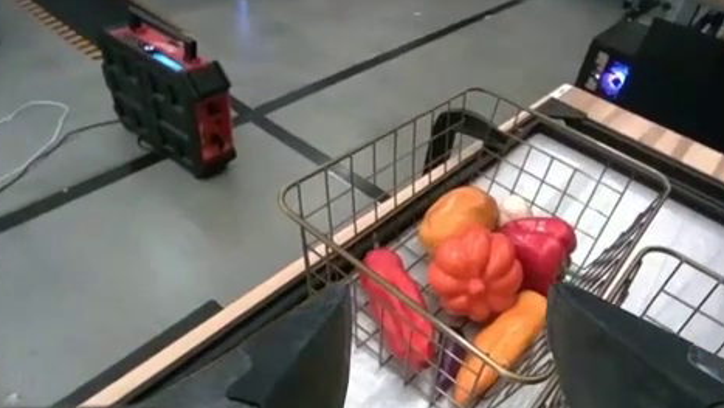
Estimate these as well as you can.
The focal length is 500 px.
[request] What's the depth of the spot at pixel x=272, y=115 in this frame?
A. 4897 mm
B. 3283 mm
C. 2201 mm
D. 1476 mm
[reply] C. 2201 mm
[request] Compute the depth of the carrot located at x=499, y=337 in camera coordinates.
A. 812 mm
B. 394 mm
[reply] B. 394 mm
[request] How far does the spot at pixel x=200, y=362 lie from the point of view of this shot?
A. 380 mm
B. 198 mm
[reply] A. 380 mm
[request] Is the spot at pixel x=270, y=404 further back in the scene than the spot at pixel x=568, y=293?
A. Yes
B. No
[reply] B. No
